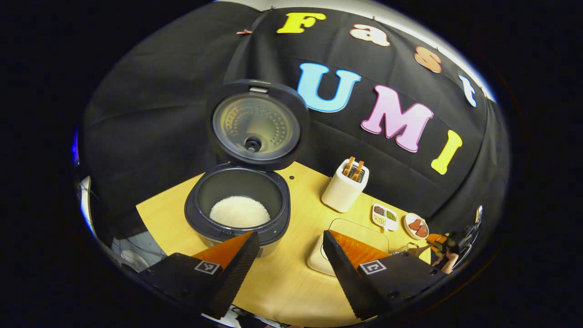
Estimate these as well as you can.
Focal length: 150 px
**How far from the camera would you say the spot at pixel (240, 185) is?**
39.0 centimetres

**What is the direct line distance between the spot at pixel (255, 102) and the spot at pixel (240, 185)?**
25.6 centimetres

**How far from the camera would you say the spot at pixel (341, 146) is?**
70.9 centimetres

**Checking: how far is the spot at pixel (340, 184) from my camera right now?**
47.7 centimetres

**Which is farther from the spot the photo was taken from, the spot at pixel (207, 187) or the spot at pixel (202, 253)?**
the spot at pixel (207, 187)

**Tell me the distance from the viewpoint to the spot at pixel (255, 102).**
25.0 centimetres

